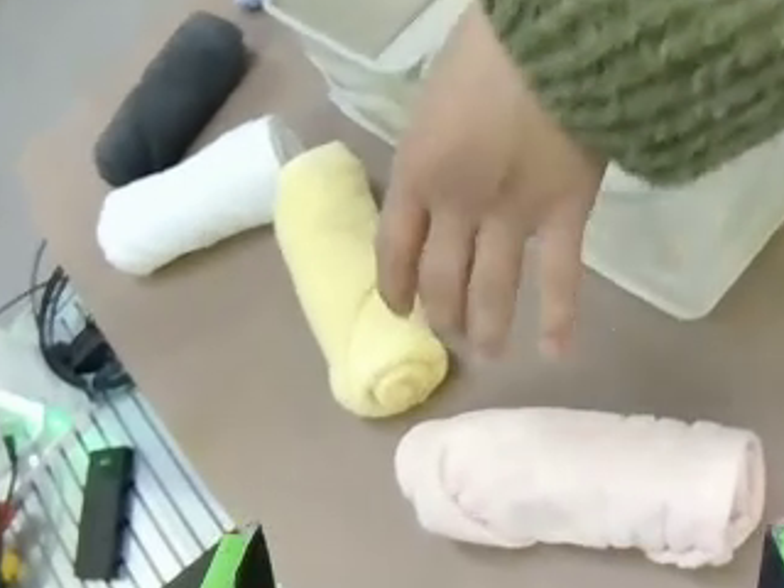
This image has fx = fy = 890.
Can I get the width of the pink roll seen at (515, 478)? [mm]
about 79mm
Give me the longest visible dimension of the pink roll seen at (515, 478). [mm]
about 218mm
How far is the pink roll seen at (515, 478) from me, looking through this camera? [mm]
about 508mm
